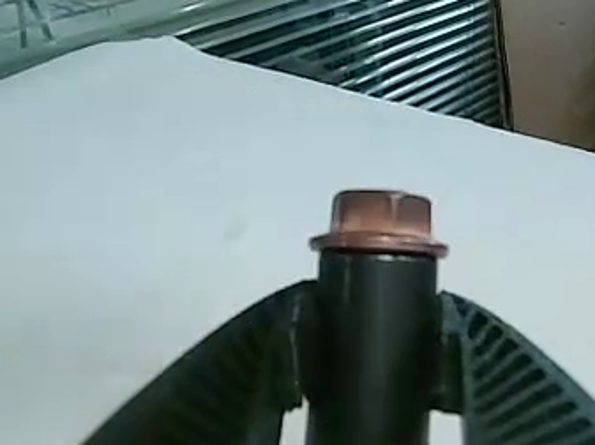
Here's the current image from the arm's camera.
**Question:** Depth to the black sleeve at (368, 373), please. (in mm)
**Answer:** 127 millimeters, roughly.

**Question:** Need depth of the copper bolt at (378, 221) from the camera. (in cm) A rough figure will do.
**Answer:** It's about 13 centimeters away.

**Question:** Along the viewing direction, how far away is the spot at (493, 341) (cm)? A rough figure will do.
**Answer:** Roughly 12 centimeters from the viewpoint.

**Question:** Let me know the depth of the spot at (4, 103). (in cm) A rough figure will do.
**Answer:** Roughly 75 centimeters from the viewpoint.

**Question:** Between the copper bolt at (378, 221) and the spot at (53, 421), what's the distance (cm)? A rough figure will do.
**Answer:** About 28 centimeters.

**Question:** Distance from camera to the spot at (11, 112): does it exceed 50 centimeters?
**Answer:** yes

